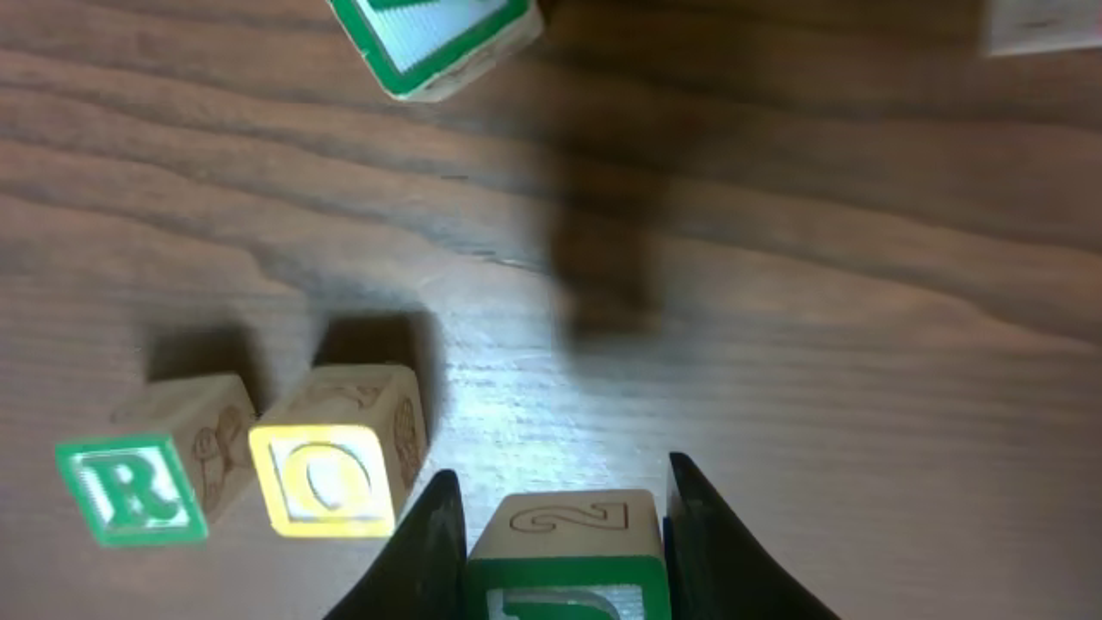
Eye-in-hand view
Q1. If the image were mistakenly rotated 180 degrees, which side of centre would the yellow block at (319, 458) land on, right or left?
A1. Right.

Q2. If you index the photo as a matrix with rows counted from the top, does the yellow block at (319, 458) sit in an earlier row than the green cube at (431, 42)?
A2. No.

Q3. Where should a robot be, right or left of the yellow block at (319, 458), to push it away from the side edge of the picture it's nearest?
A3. Left.

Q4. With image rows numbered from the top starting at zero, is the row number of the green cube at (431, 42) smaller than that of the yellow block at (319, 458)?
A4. Yes.

